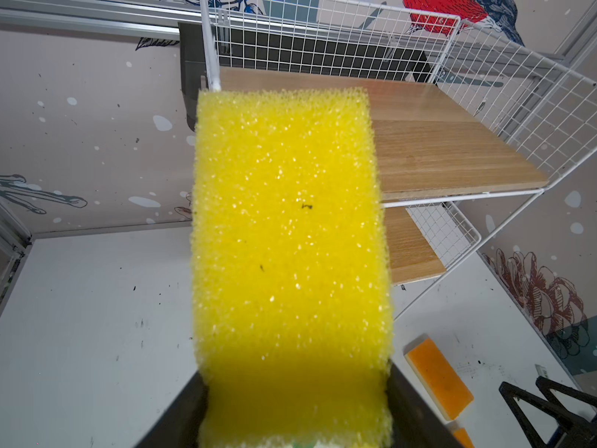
- in the picture how much farther away point 94,391 is than point 571,394
[millimeters] Digits only.
= 57
- What's the spatial distance between point 138,391 and point 46,87? [millimeters] Digits only.
= 486
- depth from camera for point 138,391
[millimeters] Digits only.
= 423
- From the camera's point of view, is point 46,87 more than 200 mm away?
= Yes.
- How far away from the viewer does point 128,212 sit? [millimeters] Digits only.
= 604
- How far from the camera would you say point 480,140 is? [millimeters] Digits only.
= 263
- distance from camera to point 174,203? [millimeters] Digits only.
= 624
- Next, the distance between point 94,391 and point 128,212. [millimeters] Digits only.
= 350
